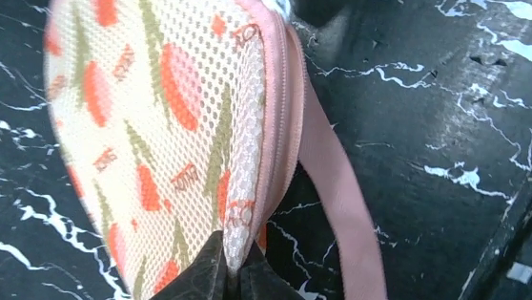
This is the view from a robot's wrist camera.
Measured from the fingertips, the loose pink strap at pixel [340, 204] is 95 millimeters away.
